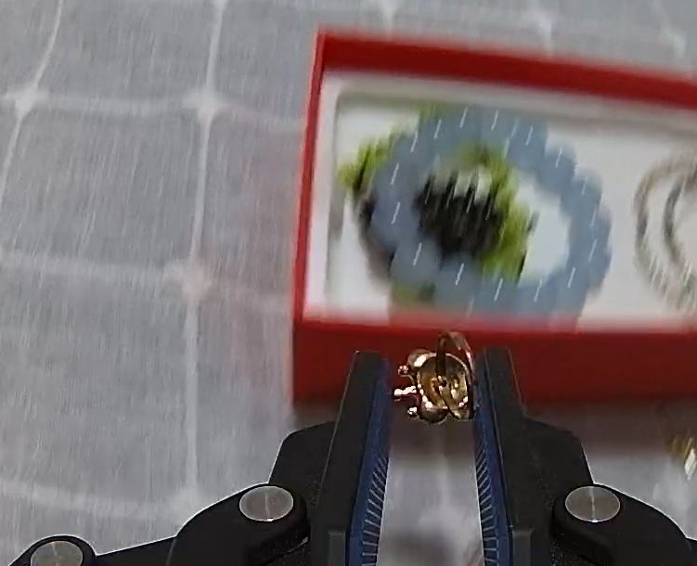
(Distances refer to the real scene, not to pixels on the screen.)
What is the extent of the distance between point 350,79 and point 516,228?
2.78 inches

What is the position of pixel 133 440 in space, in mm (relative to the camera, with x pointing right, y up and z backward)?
(-63, -47, -187)

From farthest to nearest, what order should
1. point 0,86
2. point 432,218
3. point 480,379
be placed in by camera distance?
1. point 0,86
2. point 432,218
3. point 480,379

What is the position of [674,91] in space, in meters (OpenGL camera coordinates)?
(0.115, 0.066, -0.211)

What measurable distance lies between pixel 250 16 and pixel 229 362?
0.156 metres

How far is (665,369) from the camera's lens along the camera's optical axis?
181 mm

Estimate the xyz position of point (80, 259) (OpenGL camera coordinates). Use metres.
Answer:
(-0.089, 0.005, -0.212)

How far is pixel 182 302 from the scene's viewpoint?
20.9cm

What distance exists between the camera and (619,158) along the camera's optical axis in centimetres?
20.9

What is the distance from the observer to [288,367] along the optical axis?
0.204m

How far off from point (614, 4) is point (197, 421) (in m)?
0.287

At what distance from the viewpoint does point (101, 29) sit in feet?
0.857

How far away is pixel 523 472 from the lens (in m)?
0.089

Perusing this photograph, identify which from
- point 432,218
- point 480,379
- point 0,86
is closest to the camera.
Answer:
point 480,379

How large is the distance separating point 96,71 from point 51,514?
0.555ft

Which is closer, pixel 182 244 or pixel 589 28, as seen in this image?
pixel 182 244

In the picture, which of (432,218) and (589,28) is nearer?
(432,218)

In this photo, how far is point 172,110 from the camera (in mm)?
244

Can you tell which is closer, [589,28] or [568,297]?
[568,297]

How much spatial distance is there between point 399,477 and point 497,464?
4.14 inches

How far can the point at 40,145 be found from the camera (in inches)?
9.07

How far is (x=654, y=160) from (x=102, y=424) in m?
0.197

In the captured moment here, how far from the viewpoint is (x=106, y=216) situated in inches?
8.66
